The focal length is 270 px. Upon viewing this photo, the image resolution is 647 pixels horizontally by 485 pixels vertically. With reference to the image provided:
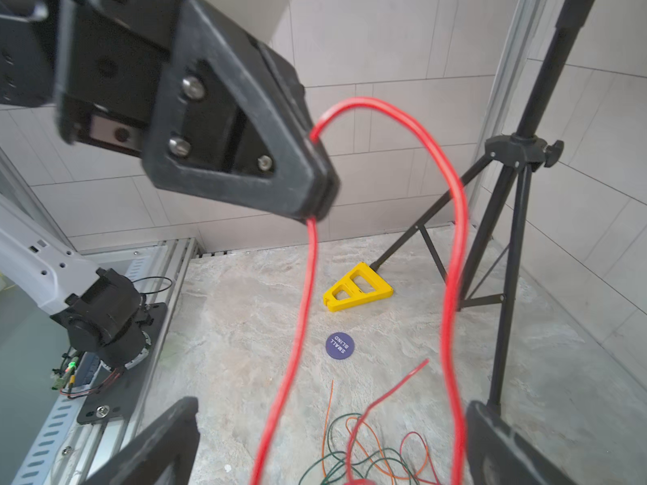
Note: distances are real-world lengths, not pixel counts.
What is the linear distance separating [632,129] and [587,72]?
12.0 cm

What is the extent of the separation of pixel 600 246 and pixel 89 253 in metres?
1.078

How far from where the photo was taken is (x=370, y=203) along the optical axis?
748 millimetres

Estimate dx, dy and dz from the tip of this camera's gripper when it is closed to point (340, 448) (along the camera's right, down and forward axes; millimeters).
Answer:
(22, 199, 253)

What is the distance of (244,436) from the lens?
0.363 meters

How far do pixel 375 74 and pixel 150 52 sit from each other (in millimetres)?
570

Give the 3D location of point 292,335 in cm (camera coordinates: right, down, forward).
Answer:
(-5.5, 15.7, 48.3)

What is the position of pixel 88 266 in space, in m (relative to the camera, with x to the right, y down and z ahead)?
(-0.316, 0.030, 0.368)

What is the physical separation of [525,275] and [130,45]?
0.703m

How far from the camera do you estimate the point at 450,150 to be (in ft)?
2.288

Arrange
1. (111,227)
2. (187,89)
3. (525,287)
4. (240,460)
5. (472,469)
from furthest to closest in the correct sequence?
(111,227) → (525,287) → (240,460) → (187,89) → (472,469)

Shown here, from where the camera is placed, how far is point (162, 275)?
2.004 feet

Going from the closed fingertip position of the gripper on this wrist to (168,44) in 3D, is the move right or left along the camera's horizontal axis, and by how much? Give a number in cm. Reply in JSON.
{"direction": "left", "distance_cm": 5.9}

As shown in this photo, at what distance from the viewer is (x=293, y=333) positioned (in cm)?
48.7

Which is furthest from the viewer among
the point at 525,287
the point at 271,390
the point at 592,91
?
the point at 525,287

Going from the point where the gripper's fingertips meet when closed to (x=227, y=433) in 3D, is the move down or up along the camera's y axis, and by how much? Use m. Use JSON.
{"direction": "down", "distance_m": 0.193}

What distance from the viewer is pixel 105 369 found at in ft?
1.419

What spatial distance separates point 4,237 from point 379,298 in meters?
0.531

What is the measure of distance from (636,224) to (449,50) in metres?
0.440

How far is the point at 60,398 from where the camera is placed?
0.407 meters

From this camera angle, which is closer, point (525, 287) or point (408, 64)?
point (525, 287)

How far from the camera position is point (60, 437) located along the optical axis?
14.42 inches

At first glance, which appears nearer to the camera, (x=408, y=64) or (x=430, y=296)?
(x=430, y=296)

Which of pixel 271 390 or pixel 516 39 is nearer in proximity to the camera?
pixel 271 390

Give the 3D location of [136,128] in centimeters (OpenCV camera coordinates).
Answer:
(-8.4, -4.7, 12.5)

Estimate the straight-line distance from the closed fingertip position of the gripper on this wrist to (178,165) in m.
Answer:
0.107

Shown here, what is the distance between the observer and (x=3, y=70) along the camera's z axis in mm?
170
